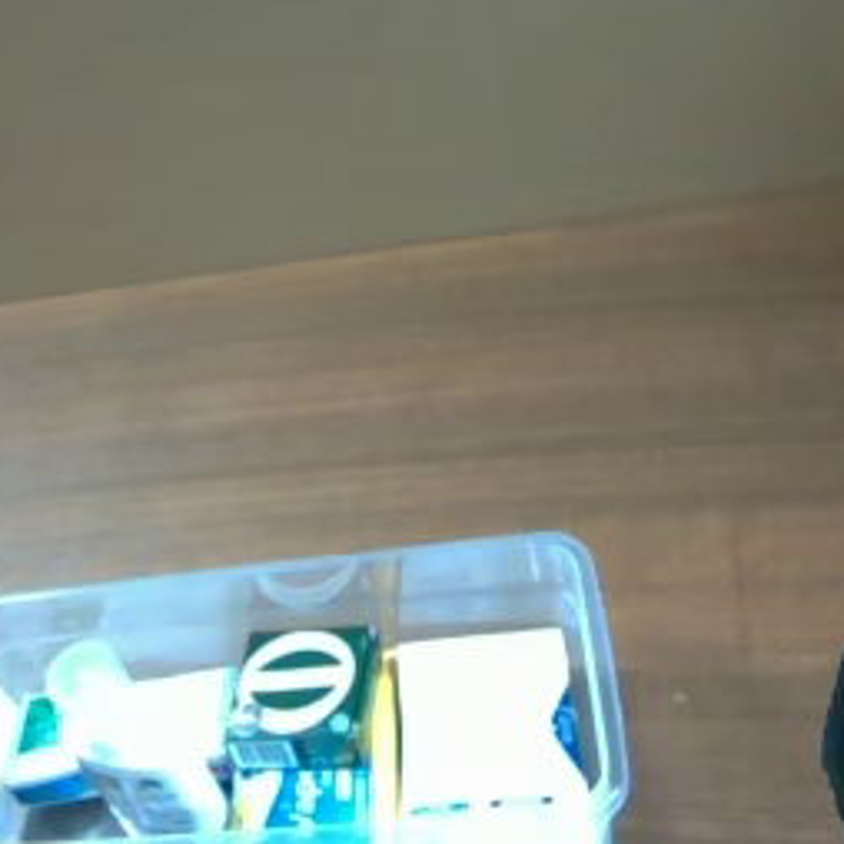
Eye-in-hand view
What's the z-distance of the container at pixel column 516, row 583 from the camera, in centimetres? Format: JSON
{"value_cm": 50.4}
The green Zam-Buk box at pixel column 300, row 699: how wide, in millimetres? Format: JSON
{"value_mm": 64}
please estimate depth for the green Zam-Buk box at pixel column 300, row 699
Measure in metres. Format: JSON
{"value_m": 0.488}
